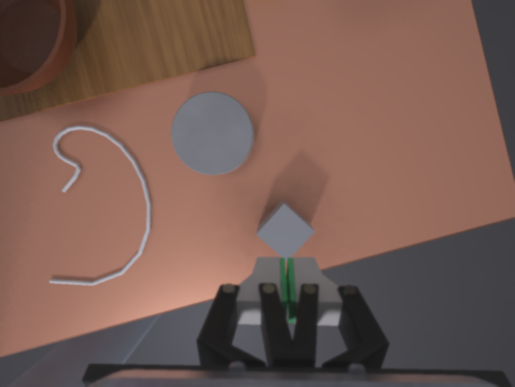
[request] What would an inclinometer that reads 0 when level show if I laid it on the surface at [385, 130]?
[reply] 0°
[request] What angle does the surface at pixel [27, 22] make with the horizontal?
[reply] 0°
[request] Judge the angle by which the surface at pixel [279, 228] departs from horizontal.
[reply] 0°
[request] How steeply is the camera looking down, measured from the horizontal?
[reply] 85°
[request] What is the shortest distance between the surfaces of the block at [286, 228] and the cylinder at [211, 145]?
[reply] 40 millimetres
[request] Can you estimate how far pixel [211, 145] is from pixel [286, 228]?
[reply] 76 millimetres
